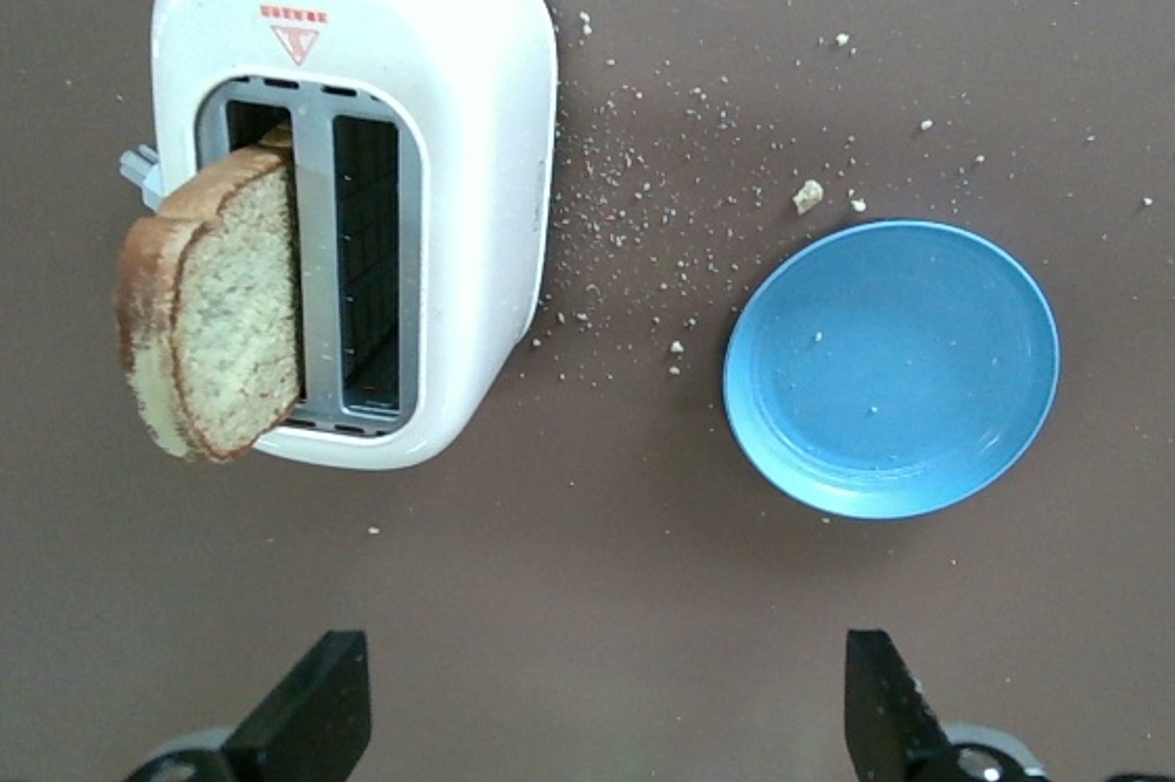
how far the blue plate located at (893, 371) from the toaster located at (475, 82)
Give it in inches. ~12.3 inches
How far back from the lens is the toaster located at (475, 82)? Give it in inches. ~12.0 inches
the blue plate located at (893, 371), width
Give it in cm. ~19.8 centimetres
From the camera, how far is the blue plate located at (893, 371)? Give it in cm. ~50.2 centimetres
